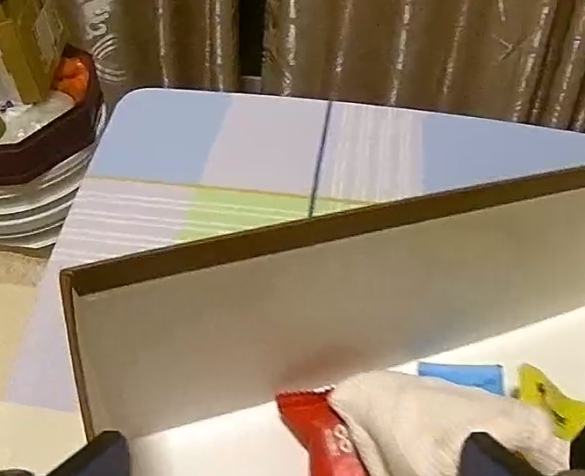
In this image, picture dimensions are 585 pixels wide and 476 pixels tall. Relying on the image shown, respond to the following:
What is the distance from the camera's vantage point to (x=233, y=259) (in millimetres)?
229

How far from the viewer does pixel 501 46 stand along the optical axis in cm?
136.1

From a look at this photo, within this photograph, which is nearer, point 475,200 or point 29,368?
point 475,200

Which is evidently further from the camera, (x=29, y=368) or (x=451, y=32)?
(x=451, y=32)

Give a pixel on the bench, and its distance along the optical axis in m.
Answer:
(226,157), 0.445 m

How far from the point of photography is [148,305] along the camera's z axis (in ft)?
0.750

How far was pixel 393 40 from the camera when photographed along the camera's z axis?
4.582 ft

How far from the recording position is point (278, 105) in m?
0.495

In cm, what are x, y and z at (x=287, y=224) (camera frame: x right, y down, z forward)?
(-0.2, -0.5, 23.2)

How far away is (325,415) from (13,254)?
1.941ft

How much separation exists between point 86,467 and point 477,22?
4.636 ft

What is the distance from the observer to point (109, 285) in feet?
0.709

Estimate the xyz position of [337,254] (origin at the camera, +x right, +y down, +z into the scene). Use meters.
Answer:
(0.017, 0.006, 0.246)

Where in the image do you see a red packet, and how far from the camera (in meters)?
(340, 469), 0.264 meters

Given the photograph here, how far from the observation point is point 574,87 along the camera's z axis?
1.371 meters

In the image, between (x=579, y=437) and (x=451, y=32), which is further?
(x=451, y=32)

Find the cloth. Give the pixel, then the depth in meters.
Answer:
(428,438), 0.229 meters

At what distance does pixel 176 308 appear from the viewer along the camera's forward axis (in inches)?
9.27

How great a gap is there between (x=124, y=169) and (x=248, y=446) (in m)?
0.219

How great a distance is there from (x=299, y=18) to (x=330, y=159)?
993 mm
